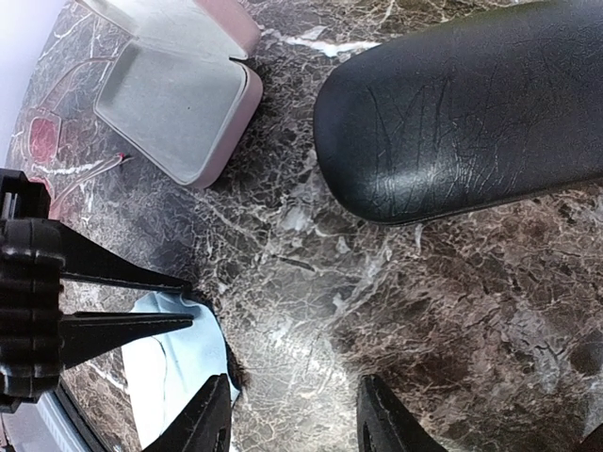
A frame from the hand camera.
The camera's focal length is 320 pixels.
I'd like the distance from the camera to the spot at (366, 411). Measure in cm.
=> 8.5 centimeters
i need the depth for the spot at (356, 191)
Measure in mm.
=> 99 millimeters
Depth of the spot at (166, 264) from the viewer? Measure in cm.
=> 17.8 centimeters
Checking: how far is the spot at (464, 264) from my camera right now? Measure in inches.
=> 4.2 inches
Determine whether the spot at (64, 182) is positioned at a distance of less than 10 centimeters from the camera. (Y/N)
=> N
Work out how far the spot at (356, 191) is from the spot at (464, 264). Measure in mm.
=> 49 millimeters
